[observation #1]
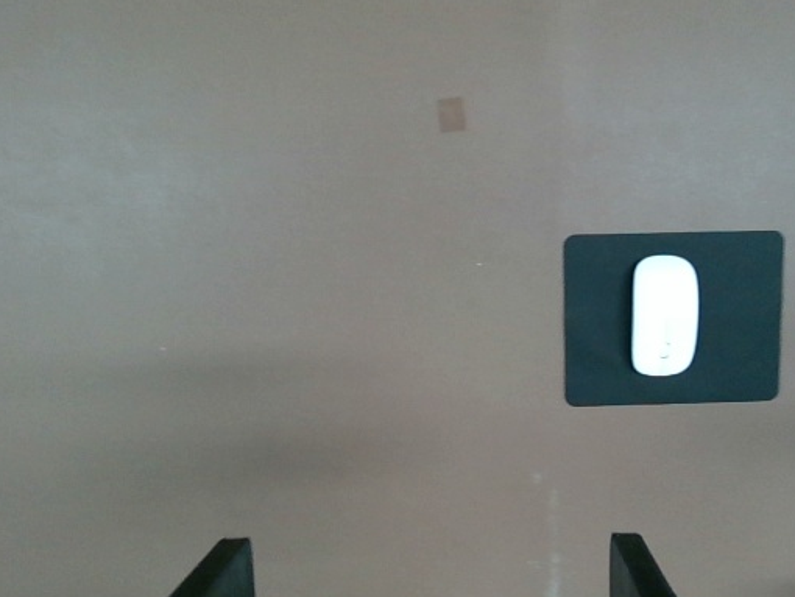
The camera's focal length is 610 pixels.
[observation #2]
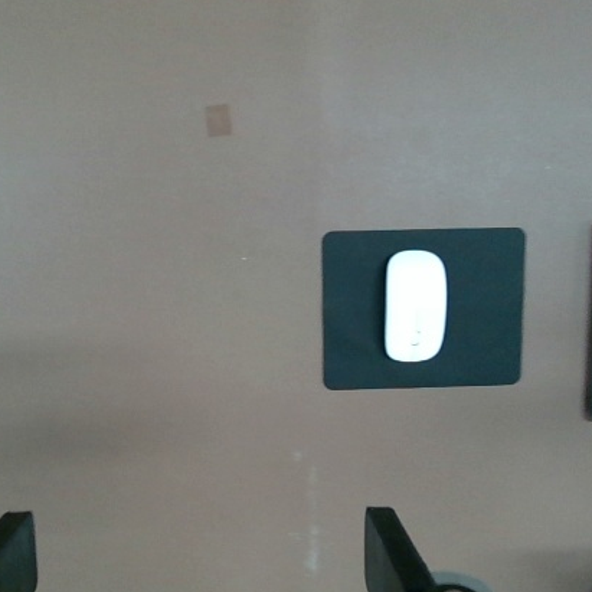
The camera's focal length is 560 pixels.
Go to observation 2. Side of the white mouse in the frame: right.
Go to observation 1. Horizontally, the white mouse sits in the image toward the right.
